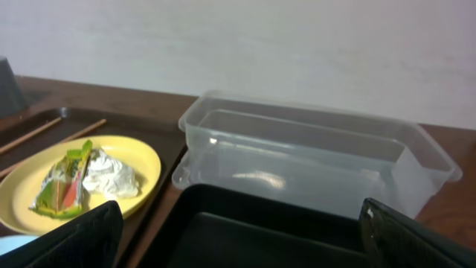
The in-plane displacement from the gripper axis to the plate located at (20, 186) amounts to 274 mm left and 116 mm down.
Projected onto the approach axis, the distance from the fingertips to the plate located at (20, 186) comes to 173 mm.
